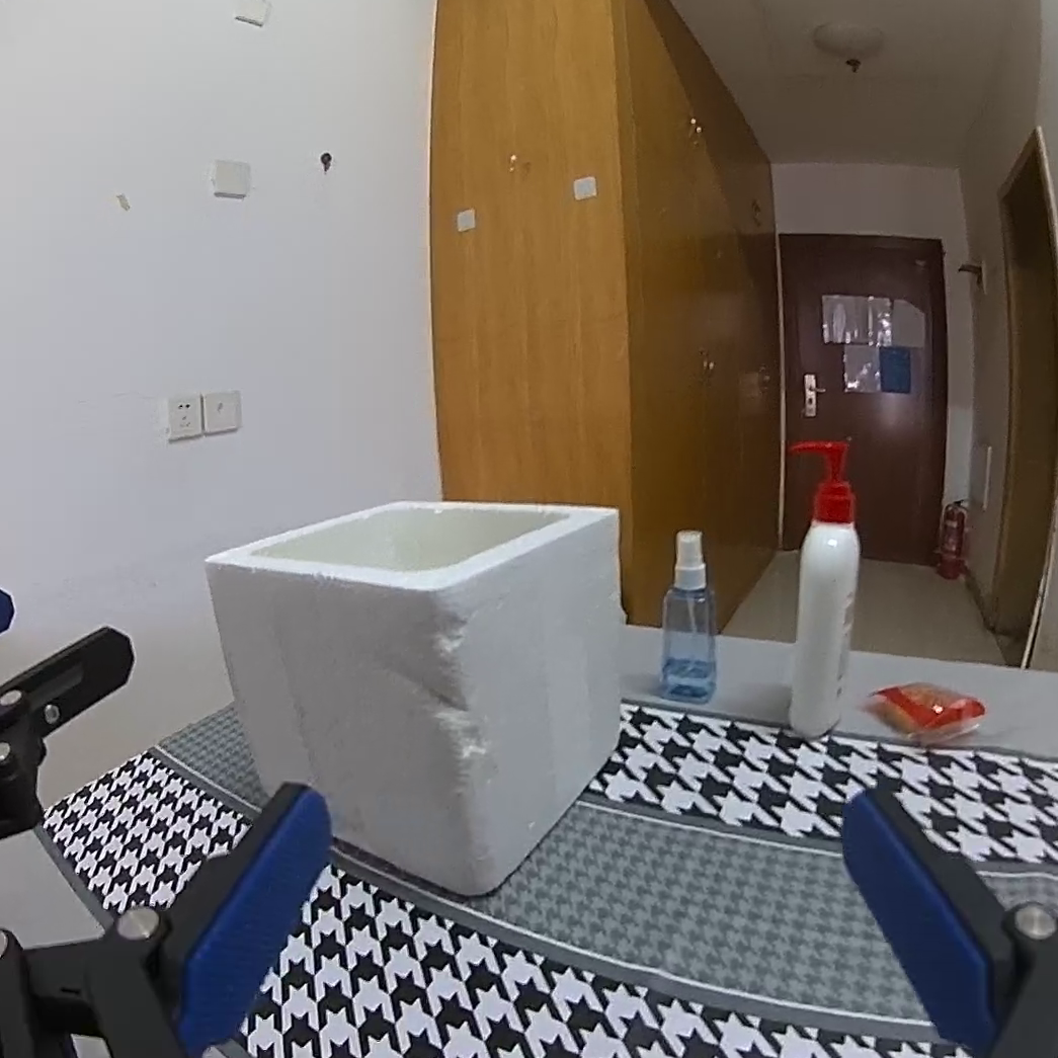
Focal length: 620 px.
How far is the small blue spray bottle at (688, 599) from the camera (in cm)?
47.9
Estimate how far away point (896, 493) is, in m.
3.407
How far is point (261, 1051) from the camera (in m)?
0.182
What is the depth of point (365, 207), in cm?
126.6
